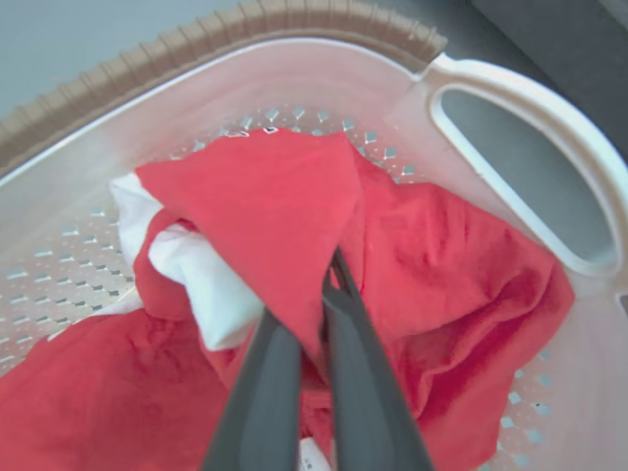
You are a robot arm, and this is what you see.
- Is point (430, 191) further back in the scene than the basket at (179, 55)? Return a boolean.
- true
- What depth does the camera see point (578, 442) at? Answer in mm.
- roughly 122 millimeters
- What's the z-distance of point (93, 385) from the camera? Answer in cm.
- roughly 15.4 centimeters
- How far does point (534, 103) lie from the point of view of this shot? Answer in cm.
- roughly 9.4 centimeters
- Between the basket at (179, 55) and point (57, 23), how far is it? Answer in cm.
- roughly 24.7 centimeters
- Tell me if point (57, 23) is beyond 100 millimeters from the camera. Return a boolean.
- true
